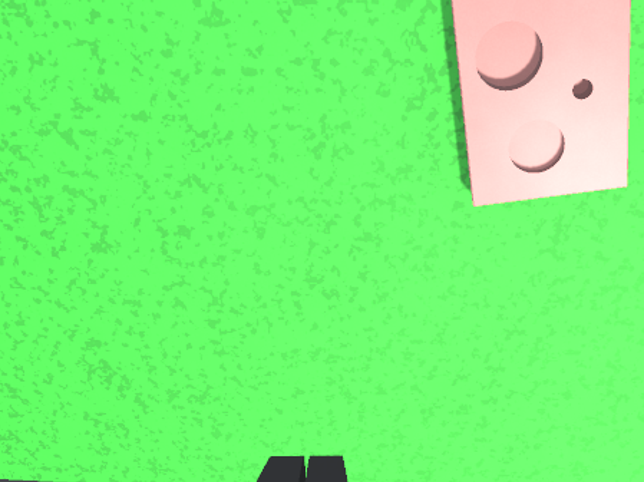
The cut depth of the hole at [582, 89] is 8 mm.
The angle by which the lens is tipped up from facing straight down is 28°.
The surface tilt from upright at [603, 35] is 90°.
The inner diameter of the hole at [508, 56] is 27 mm.
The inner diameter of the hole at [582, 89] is 8 mm.
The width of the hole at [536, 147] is 24 mm.
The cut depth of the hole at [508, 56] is 7 mm.
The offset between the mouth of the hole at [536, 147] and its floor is 4 mm.
